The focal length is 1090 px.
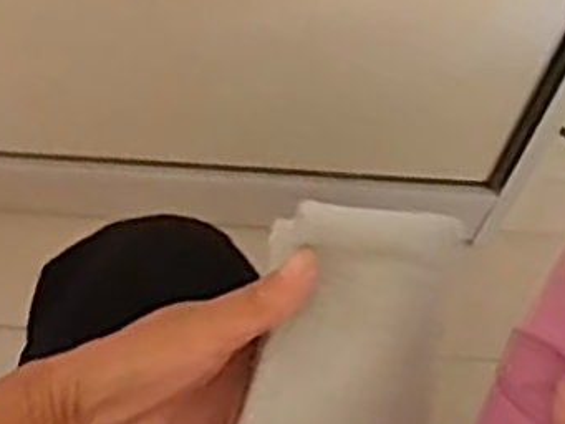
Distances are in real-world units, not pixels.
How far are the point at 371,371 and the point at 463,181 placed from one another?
43.3 centimetres

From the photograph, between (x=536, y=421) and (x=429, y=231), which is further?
(x=429, y=231)

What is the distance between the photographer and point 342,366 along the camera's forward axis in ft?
1.449

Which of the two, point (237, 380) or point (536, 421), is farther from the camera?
point (237, 380)

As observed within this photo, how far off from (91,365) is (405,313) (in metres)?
0.129

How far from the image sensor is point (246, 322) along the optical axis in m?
0.442

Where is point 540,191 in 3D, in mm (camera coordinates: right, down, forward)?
(217, -17, 916)

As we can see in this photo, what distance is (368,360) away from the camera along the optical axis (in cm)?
44.5

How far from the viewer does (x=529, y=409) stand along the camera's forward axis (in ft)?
1.340

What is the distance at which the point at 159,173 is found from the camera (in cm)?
85.5

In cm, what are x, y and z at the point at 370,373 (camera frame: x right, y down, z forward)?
(3.6, 6.6, 44.6)

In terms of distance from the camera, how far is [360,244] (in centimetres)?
44.4

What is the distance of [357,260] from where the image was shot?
1.456ft

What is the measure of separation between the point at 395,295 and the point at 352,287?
0.018m

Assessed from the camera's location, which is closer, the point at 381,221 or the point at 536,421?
the point at 536,421

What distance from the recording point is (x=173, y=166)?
853 millimetres

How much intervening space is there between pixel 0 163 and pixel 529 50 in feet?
1.446

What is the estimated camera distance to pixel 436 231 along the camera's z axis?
451mm

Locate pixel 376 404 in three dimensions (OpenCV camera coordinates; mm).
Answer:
(39, 80, 450)

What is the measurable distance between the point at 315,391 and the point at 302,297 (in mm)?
38

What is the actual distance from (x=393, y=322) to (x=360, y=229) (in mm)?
40
